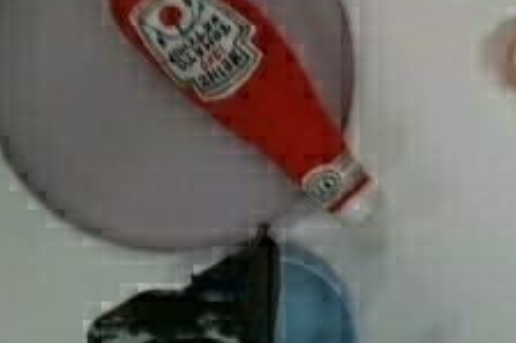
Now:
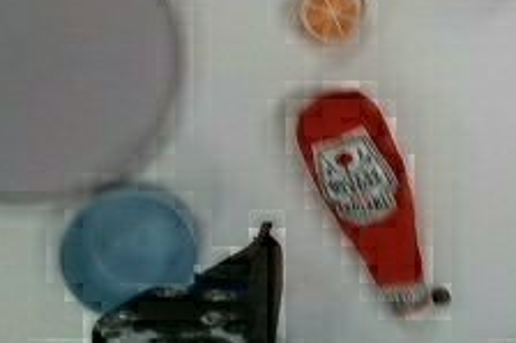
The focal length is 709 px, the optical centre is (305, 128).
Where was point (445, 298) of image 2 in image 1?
hidden
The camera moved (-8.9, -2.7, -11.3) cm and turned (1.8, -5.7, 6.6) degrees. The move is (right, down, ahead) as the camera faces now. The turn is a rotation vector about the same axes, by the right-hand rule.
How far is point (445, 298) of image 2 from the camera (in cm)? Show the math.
In image 1: hidden, so can't triangulate
Depth by eye ≈ 57.4 cm
